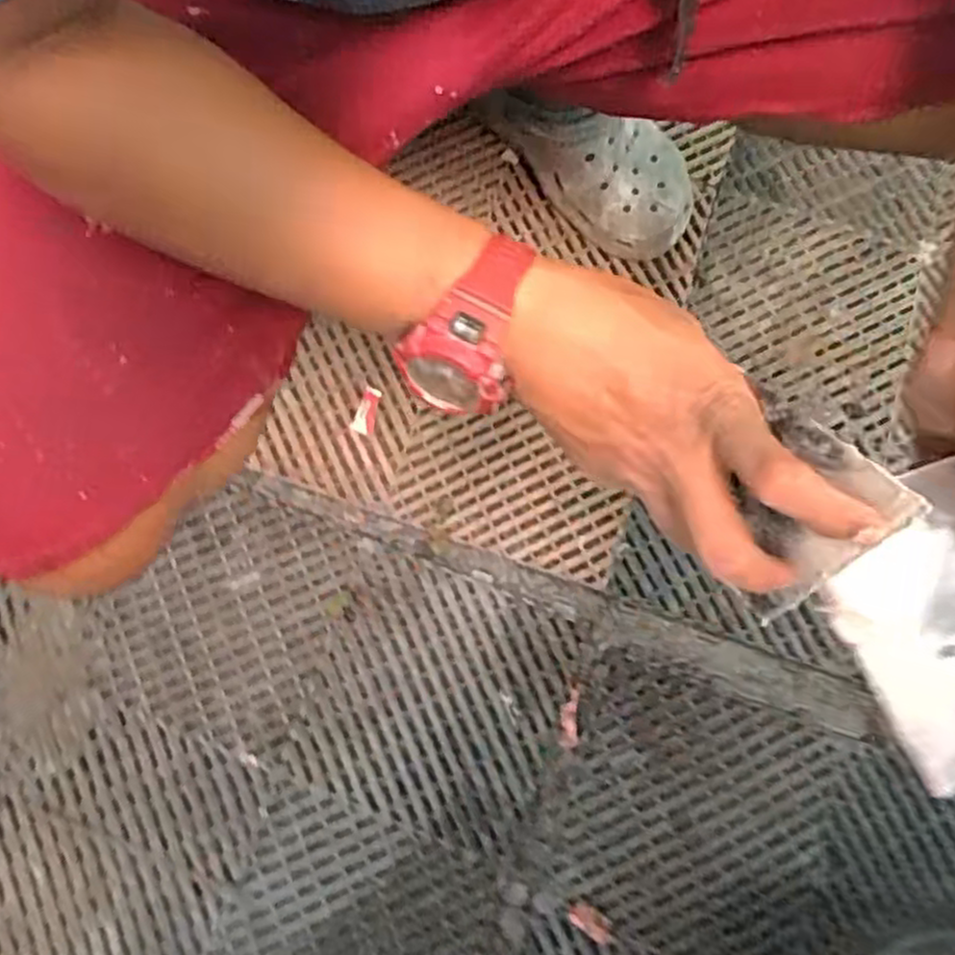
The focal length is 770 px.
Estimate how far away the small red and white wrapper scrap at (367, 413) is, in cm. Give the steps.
Opposite edges: (376, 388), (358, 435)
True size ≈ 4.6 cm
Size in pixels = √((376 − 358)² + (435 − 388)²) = 50 px
Distance from the camera = focal length × true size / size in pixels = 770 × 4.6 / 50 = 70.8 cm
